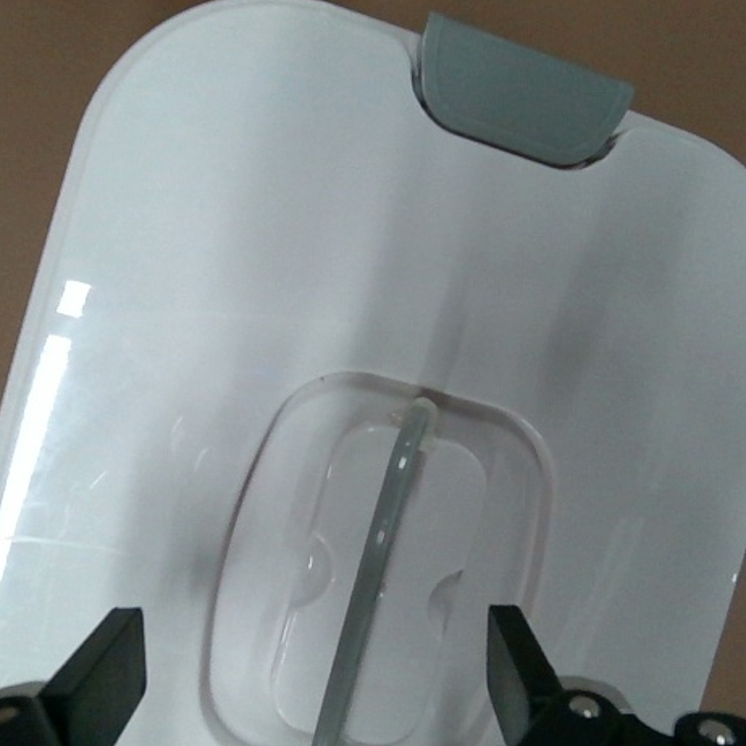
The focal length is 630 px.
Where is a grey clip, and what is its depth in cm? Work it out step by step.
Location: (496, 91)
Edges: (421, 64), (610, 133)
Size in pixels = sqrt((610 - 421)**2 + (133 - 64)**2) = 201 px
Physical size ~ 6.2 cm
Distance from the camera = focal length * physical size / size in pixels = 630 * 6.2 / 201 = 19.4 cm
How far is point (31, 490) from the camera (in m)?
0.175
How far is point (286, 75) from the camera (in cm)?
17.8
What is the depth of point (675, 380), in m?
0.200
